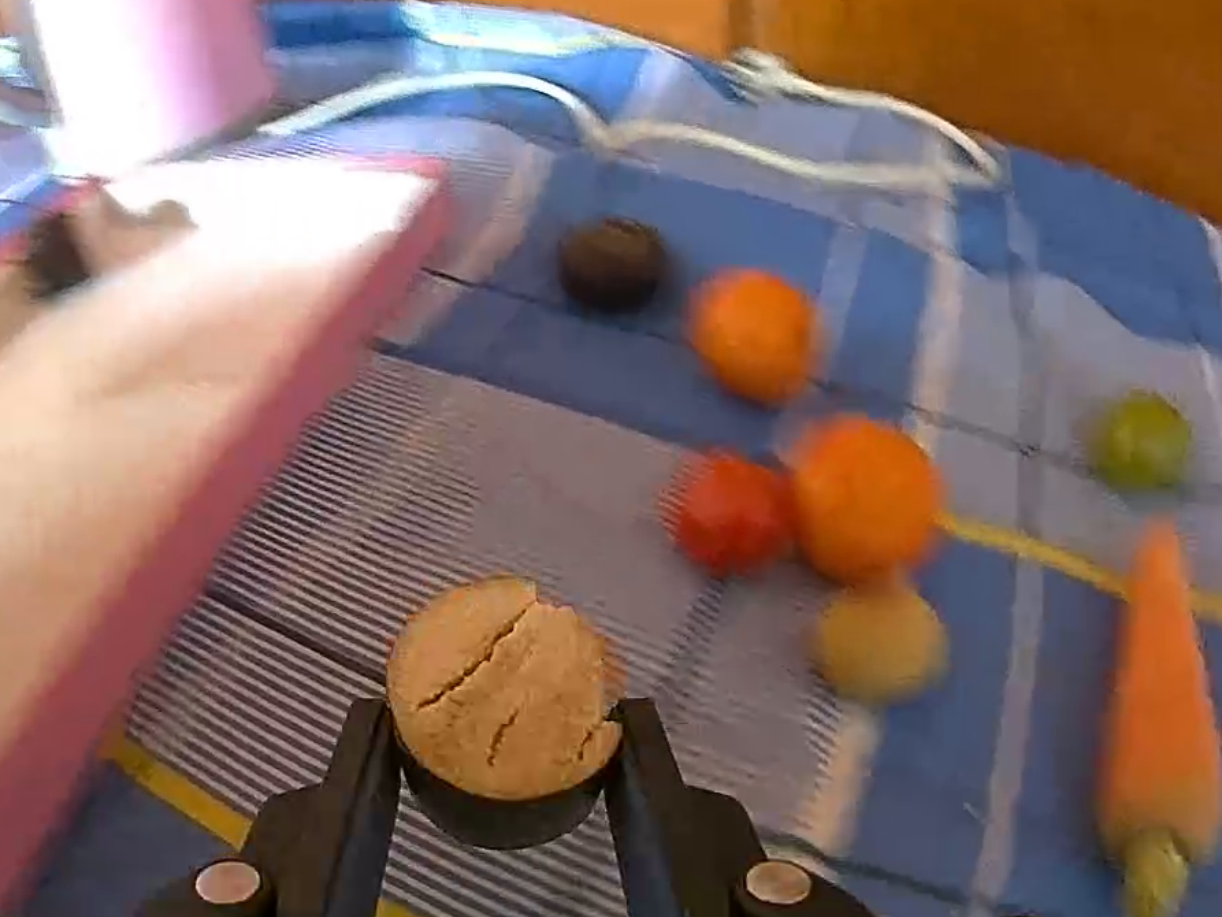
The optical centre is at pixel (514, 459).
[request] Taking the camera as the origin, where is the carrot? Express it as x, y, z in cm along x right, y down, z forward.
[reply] (14.6, 4.7, 13.9)
